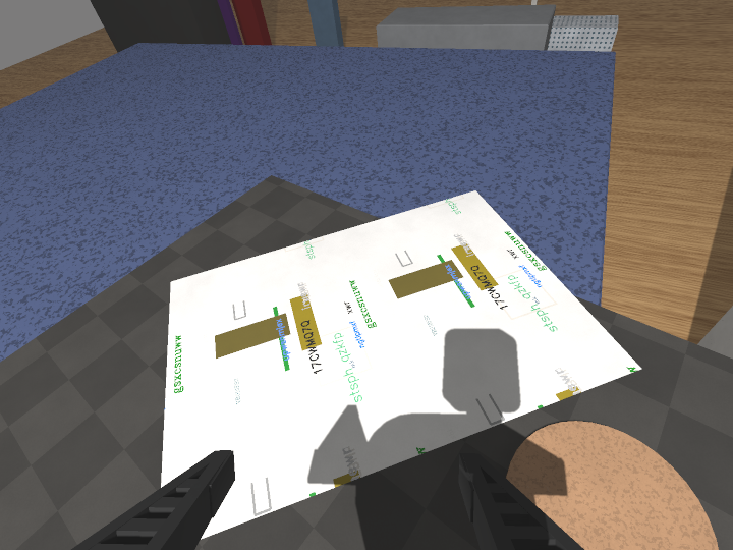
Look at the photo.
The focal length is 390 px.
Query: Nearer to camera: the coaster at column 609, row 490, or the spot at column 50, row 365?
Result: coaster at column 609, row 490
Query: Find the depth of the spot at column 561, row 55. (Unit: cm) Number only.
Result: 58.3
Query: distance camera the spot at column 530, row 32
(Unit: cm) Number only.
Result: 120.4
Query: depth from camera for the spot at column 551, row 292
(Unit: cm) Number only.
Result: 29.0
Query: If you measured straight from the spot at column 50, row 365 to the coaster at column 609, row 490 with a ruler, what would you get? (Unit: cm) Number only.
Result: 38.1
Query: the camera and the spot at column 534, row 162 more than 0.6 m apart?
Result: no
